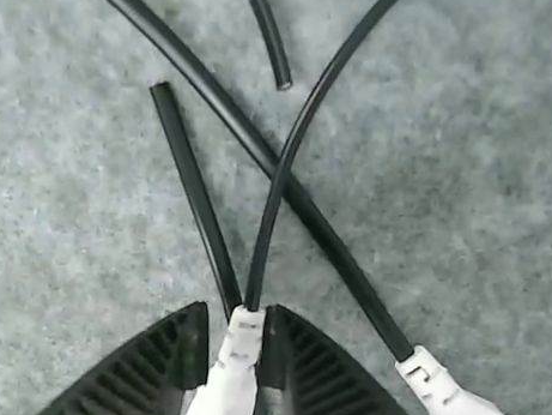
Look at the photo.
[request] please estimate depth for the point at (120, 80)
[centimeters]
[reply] 14.5 centimeters
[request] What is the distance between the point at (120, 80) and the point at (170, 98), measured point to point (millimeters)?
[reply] 16 millimeters
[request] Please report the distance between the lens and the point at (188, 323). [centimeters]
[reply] 11.9 centimeters
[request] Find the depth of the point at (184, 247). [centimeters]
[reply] 14.5 centimeters
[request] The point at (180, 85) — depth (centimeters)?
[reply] 14.1 centimeters
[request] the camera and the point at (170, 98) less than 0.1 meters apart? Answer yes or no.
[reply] no
